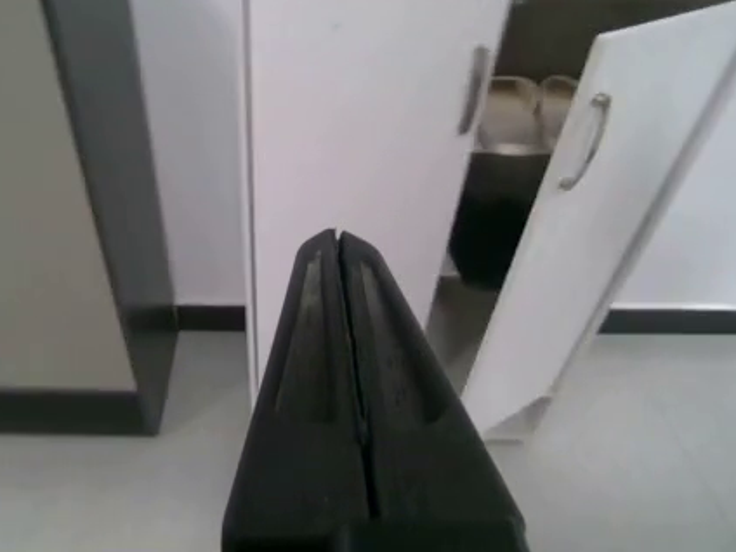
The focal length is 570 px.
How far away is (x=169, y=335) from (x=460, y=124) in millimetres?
787

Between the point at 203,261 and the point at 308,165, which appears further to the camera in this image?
the point at 203,261

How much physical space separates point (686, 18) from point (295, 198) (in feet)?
1.494

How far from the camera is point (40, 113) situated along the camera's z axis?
62.2cm

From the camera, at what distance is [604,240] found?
2.677 feet

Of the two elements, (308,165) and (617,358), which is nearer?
(308,165)

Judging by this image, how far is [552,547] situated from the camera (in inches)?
42.56

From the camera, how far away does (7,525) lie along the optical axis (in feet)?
3.112

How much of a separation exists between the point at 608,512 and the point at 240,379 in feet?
2.486

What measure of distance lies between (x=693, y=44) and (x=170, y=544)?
3.416 ft

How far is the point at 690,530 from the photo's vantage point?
1142mm

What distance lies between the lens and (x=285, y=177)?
720 mm

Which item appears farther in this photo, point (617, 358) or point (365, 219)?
point (617, 358)

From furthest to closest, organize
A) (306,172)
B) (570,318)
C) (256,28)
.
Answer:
1. (570,318)
2. (306,172)
3. (256,28)

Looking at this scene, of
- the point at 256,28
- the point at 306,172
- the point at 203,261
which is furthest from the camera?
the point at 203,261

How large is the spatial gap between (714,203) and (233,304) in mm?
1033

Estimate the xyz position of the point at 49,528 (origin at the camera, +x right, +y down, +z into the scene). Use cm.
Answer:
(-56.8, 45.2, 95.6)

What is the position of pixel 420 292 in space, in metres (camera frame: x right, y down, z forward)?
(0.074, 0.025, 0.877)

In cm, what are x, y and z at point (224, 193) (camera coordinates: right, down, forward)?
(-28.0, -15.9, 108.9)

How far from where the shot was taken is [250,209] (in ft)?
2.448

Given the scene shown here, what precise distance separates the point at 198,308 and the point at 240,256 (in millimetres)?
179

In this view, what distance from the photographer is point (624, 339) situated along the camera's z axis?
1.437m

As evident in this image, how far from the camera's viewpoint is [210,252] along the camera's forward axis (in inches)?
46.57
